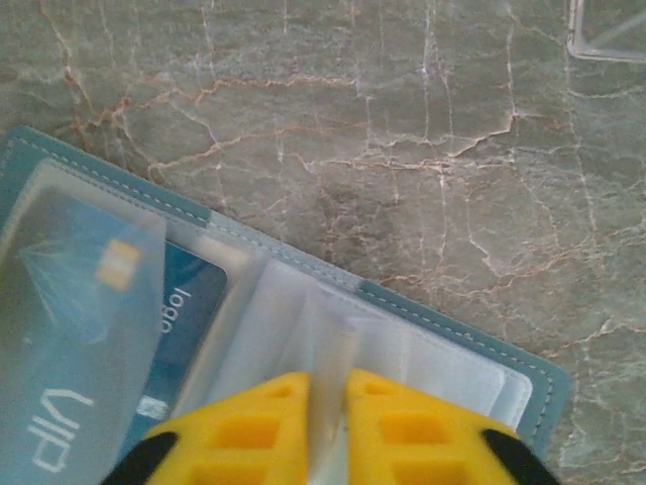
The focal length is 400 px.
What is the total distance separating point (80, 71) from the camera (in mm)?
104

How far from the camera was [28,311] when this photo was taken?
100mm

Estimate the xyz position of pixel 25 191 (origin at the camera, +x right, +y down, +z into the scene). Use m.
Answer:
(-0.080, -0.013, 0.103)

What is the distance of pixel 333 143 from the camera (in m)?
0.103

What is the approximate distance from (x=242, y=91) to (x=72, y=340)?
77 millimetres

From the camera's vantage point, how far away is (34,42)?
10.4 centimetres

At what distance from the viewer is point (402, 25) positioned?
0.102 meters

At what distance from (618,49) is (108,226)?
13.8 cm

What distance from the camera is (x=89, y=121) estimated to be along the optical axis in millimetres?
104

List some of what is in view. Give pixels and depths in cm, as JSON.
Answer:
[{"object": "card holder", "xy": [444, 355], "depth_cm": 10.1}]

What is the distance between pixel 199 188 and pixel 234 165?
0.011m

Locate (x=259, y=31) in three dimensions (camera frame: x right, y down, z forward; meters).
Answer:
(-0.018, -0.054, 0.103)

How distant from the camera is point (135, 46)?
4.08 inches

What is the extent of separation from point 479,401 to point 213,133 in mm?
98

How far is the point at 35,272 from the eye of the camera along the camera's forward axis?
10.0cm
